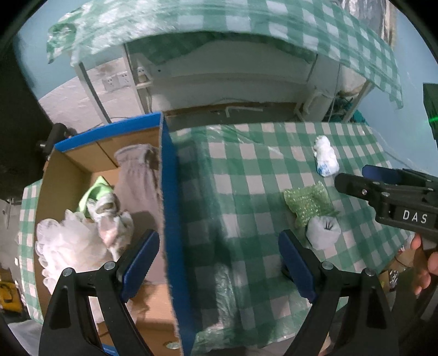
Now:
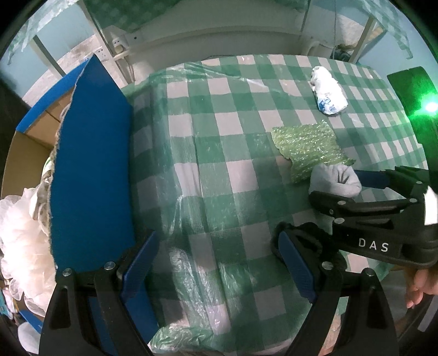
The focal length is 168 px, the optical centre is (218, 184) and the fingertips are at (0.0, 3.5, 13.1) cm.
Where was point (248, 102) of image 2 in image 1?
[268, 167]
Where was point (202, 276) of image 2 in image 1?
[239, 289]
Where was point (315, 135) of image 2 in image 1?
[313, 195]
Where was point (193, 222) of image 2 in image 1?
[233, 253]
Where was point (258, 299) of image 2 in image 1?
[273, 304]
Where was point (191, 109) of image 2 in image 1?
[229, 170]
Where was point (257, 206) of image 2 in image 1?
[273, 244]
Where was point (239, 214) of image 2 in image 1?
[262, 248]
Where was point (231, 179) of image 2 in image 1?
[257, 225]
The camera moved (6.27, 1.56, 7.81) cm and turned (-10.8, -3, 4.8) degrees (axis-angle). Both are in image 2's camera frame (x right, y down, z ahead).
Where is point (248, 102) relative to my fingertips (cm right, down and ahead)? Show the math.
In image 1: (268, 167)
Lens distortion: large, but it mostly cancels out here
With the camera's turn undone = (268, 167) rotated by (10.8, 3, -4.8) degrees = (277, 129)
Parallax in x = 277 - 248 = 29 px
Pixels from centre = 277 - 218 = 59 px
Depth = (focal length × move right - pixels from centre × move ahead) / parallax = (168 × 6.27 - 59 × 7.81) / 29 = (1053.36 - 460.79) / 29 = 592.57 / 29 = 20.4 cm
Right of the camera ≈ 4.1 cm
Down from the camera ≈ -10.9 cm
Offset = (right, down, depth) - fingertips = (4.1, -10.9, 20.4) - (0.0, 3.5, 13.1) = (4.1, -14.4, 7.3) cm
Is that point where the fingertips would close? no
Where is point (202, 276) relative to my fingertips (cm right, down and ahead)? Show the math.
In image 1: (239, 289)
Lens distortion: too large to triangulate
Depth by eye ≈ 13.5 cm
Right of the camera ≈ -1.4 cm
Down from the camera ≈ 8.3 cm
Offset = (right, down, depth) - fingertips = (-1.4, 8.3, 13.5) - (0.0, 3.5, 13.1) = (-1.4, 4.8, 0.4) cm
Is that point where the fingertips would close? no
